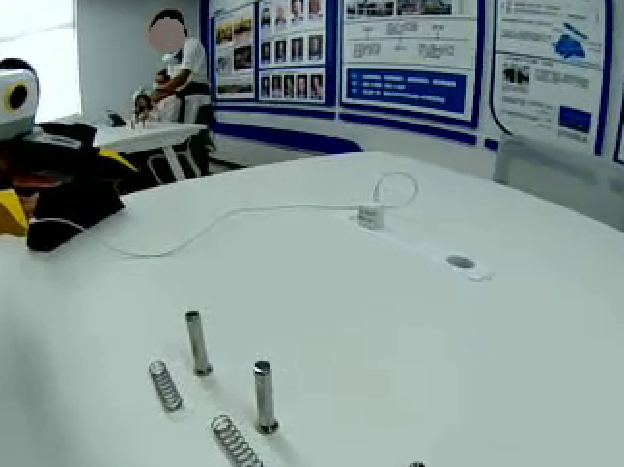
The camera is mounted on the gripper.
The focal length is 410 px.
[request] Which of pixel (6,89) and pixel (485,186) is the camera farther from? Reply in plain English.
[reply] Looking at pixel (6,89) and pixel (485,186), the one further back is pixel (485,186).
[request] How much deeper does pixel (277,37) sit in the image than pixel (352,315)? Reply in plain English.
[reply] Depth-wise, pixel (277,37) exceeds pixel (352,315) by 304.6 centimeters.
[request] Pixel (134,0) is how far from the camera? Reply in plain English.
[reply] Judging by eye, pixel (134,0) is 389.2 centimeters from the camera.
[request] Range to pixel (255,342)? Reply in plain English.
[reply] The range from the camera to pixel (255,342) is 36.4 centimeters.
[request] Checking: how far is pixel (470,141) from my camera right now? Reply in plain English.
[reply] In this image, the depth of pixel (470,141) is roughly 229.9 centimeters.
